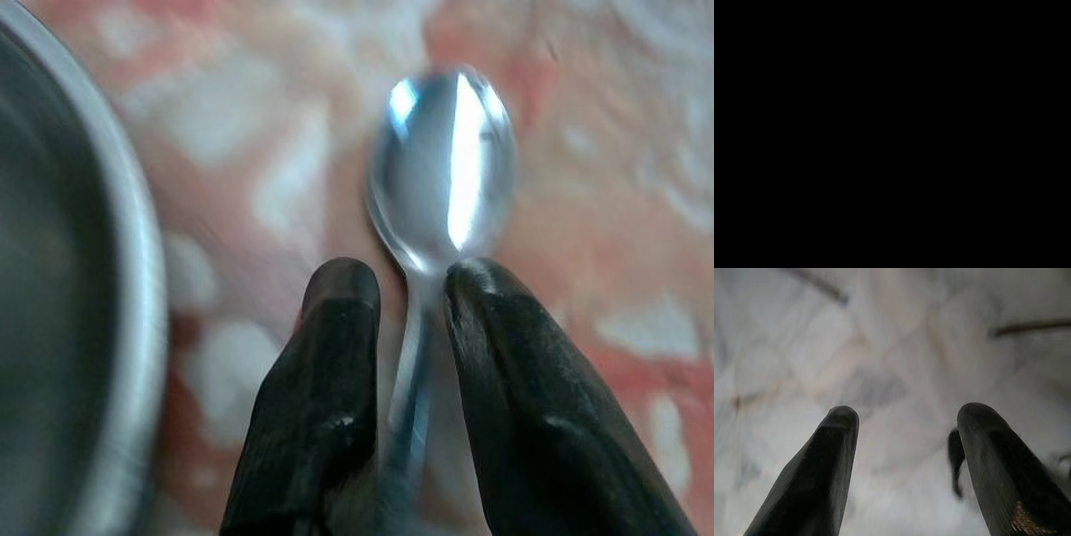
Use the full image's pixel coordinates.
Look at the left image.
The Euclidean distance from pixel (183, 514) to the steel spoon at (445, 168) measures 0.103m.
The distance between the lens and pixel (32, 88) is 0.089m.
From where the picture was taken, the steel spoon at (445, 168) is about 0.125m away.
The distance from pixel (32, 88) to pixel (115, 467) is 0.075m.
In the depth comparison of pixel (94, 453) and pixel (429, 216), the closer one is pixel (94, 453).
